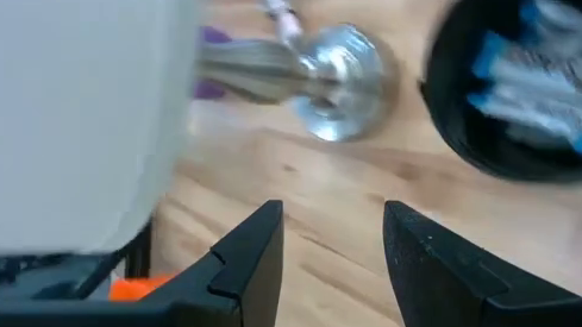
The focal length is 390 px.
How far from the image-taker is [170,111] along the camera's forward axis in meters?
0.18

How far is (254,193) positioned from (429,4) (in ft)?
1.15

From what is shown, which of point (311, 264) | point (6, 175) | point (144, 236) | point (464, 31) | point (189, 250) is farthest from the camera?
point (144, 236)

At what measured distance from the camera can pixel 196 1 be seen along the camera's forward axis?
17.4 cm

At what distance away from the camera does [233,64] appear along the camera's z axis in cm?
32.2

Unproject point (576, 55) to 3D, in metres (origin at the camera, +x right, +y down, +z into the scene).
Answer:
(0.195, -0.074, 0.253)

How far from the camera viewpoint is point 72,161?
184mm

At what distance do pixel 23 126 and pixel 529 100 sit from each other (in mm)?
305

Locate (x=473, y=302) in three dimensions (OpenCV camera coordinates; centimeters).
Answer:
(2.9, 2.2, 6.0)

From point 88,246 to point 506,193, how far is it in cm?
32.6

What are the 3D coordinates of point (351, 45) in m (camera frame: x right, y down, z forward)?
(0.064, -0.125, 0.406)

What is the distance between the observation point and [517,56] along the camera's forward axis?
28.5 centimetres

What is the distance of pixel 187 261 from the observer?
739 mm

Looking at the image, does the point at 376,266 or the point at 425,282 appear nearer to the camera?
the point at 425,282

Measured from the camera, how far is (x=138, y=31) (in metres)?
0.17

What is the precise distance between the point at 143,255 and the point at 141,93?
2.474 ft

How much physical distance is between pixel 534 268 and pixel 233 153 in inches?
17.10

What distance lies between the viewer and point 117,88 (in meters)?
0.17

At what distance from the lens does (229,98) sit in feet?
2.04

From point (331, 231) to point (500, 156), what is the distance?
25.0 centimetres

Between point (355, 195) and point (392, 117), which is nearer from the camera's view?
point (392, 117)

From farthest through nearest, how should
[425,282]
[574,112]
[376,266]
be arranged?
[376,266]
[574,112]
[425,282]
